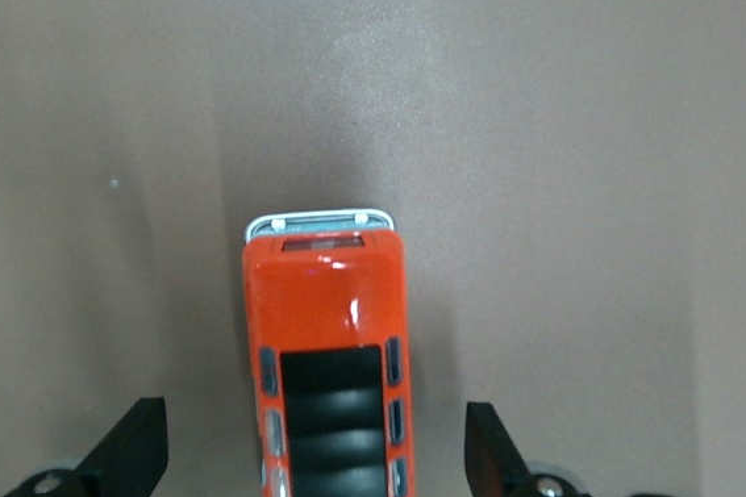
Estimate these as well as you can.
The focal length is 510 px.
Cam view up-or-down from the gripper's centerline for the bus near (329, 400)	up
